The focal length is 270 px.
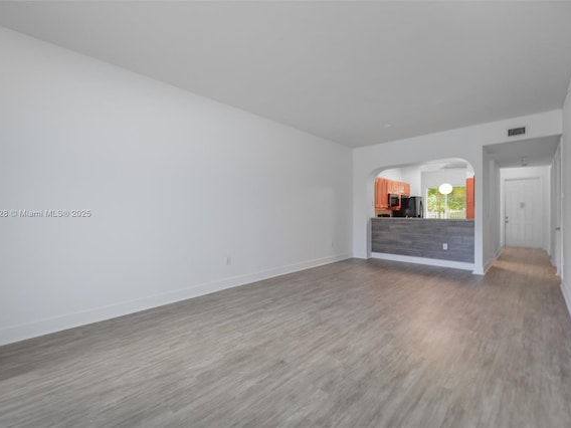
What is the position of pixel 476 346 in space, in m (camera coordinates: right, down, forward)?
(1.61, 1.12, 2.31)

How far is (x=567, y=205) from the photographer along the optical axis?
10.7 feet

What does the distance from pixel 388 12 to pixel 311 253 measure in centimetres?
412

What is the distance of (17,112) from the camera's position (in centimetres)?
239

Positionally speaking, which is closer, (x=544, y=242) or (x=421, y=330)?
(x=421, y=330)

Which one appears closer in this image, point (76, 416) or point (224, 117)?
point (76, 416)

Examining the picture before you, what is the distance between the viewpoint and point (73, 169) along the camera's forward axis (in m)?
2.67

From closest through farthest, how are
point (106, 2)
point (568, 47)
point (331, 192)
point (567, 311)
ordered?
point (106, 2)
point (568, 47)
point (567, 311)
point (331, 192)

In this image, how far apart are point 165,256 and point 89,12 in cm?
244

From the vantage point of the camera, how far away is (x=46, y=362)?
81.5 inches

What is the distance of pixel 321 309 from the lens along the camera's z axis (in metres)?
3.16

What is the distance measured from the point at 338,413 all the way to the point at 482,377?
1096mm

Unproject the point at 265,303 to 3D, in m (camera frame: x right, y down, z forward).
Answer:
(-0.25, 1.12, 3.38)

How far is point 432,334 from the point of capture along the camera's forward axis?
2.53 metres

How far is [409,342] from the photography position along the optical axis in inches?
93.8

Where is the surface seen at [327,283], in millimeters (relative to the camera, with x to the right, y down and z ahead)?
(653, 1098, 4279)

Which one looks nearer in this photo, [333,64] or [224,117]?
[333,64]

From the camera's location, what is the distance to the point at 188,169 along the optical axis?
354 centimetres

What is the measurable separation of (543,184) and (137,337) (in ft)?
34.4

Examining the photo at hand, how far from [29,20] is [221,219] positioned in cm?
266

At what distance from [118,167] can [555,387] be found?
410 cm

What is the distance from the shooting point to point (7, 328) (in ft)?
7.65

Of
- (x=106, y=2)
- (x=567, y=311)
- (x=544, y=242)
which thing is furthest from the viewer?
(x=544, y=242)
